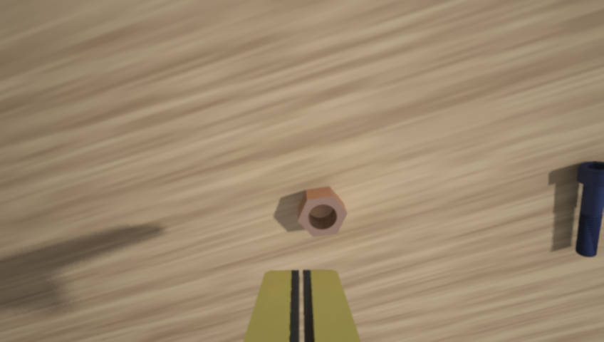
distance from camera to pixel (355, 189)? ~5.3 inches
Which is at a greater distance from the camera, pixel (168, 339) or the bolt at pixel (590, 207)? pixel (168, 339)
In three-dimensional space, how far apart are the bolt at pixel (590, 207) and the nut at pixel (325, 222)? ~4.8 inches
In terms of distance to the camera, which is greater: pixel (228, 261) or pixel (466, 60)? pixel (228, 261)
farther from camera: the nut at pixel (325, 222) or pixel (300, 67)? the nut at pixel (325, 222)
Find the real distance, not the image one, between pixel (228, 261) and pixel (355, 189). ~2.9 inches
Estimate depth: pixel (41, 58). ~4.3 inches
